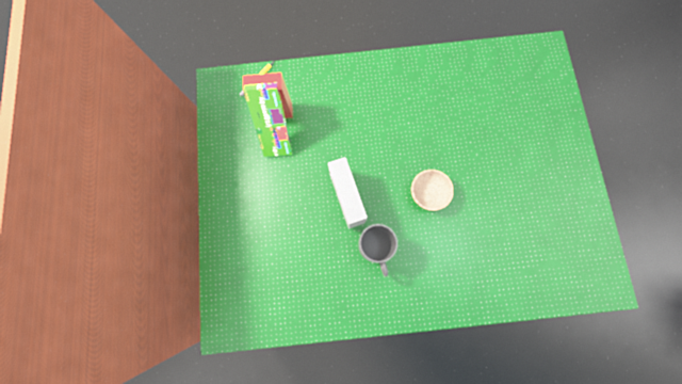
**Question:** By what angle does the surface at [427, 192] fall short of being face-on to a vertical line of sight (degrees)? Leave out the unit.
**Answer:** 0

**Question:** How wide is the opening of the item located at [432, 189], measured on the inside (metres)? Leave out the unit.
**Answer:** 0.100

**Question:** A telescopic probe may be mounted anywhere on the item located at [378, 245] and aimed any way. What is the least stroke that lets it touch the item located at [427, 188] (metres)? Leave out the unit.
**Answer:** 0.104

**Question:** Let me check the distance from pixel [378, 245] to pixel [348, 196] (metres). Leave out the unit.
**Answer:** 0.174

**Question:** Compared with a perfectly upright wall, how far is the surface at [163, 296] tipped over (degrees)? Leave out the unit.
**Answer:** 0

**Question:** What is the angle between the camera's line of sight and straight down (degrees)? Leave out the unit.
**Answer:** 12

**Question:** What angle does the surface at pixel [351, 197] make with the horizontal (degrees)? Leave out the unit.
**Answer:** 0

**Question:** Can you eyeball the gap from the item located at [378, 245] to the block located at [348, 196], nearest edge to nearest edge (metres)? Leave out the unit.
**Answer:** 0.019

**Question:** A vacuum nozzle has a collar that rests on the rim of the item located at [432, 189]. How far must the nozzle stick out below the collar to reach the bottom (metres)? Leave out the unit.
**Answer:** 0.038

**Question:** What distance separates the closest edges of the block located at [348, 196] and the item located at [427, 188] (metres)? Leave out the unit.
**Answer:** 0.138

